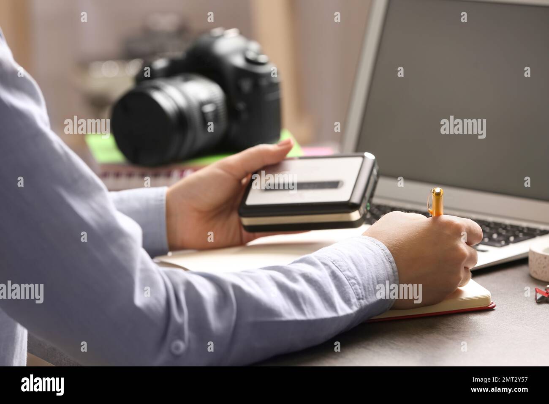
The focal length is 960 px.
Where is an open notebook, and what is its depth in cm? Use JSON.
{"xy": [303, 247], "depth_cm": 78.7}
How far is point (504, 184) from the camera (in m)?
0.854
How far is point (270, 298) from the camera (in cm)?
64.4
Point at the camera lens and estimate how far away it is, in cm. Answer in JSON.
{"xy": [169, 118], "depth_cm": 99.0}
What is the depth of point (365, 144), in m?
0.970
